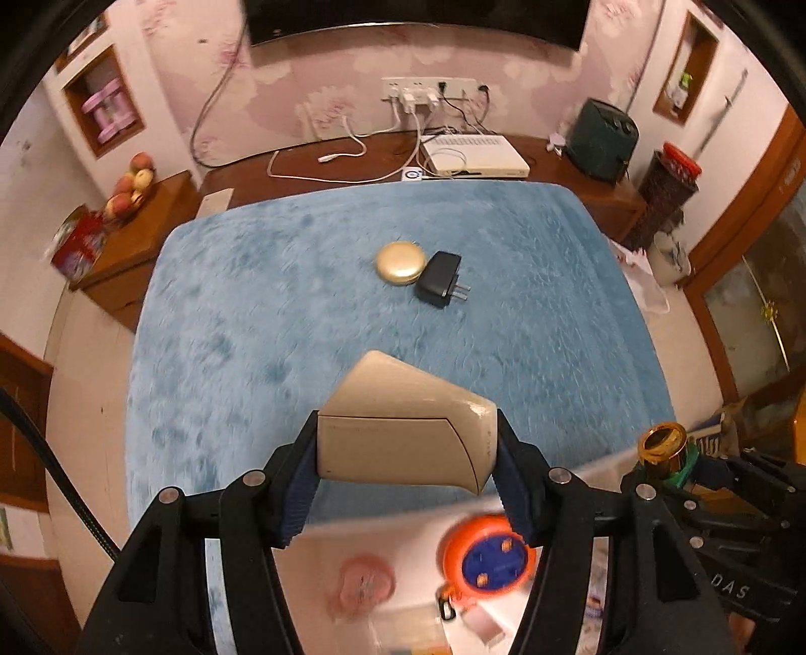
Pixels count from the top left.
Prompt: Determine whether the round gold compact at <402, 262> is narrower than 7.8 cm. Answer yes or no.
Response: Yes

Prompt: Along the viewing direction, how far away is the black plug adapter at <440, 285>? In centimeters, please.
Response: 30.0 cm

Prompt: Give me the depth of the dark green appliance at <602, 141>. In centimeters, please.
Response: 77.1 cm

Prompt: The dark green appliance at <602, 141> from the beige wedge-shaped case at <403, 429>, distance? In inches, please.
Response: 48.1 in

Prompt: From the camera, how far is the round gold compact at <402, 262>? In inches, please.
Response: 12.5 in

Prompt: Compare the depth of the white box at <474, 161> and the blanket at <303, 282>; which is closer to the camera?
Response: The blanket

